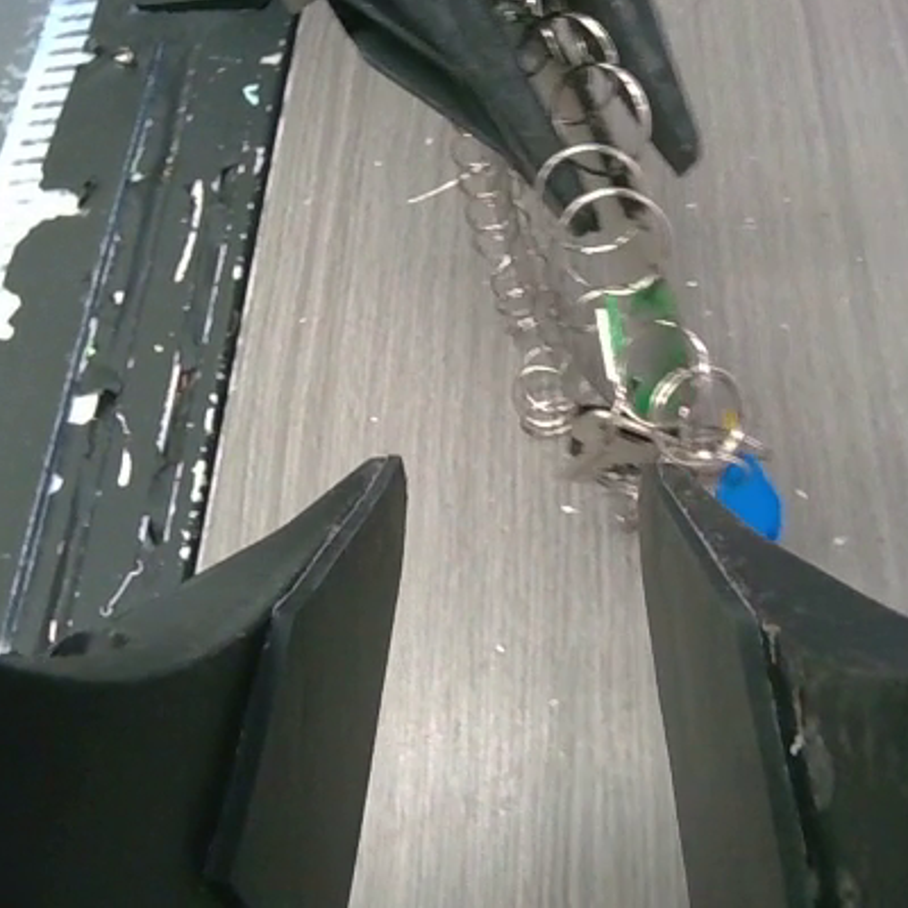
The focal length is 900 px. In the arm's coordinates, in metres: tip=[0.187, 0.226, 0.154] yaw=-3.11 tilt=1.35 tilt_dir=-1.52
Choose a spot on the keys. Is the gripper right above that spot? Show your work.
Keys: pixel (639, 330)
Where the gripper would land: (568, 644)
Gap right in the image ≈ 0.021 m
Gap up in the image ≈ 0.038 m
Image right, in the arm's axes = (cos(yaw), sin(yaw)) = (cos(-3.11), sin(-3.11)) = (-1.000, -0.032)
Image up, in the arm's axes = (-sin(yaw), cos(yaw)) = (0.032, -1.000)
Move = gap right × image right + gap up × image up = 0.021 × (-1.000, -0.032) + 0.038 × (0.032, -1.000) = (-0.020, -0.039) m
New position = tip + move = (0.187, 0.226) + (-0.020, -0.039) = (0.167, 0.187) m
Distance to move = √((-0.020)² + (-0.039)²) = 0.044 m
Lined up (within 0.02 m)? 0.044 ≥ 0.02, so no
